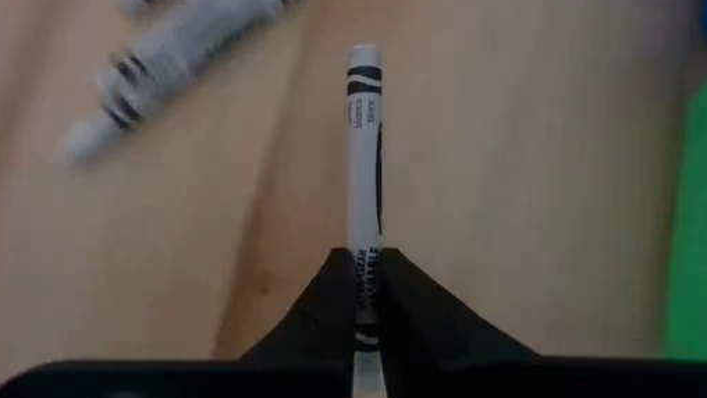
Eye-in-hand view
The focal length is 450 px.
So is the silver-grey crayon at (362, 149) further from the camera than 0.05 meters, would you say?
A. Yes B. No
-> A
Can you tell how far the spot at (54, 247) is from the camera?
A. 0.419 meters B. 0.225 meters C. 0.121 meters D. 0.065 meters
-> C
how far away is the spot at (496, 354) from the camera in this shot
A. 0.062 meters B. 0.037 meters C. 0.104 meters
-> A
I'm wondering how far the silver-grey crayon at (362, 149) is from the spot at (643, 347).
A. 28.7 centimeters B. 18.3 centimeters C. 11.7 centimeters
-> C
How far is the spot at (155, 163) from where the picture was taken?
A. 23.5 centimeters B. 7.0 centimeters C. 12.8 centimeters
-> C
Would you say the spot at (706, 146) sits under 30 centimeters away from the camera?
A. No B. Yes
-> B
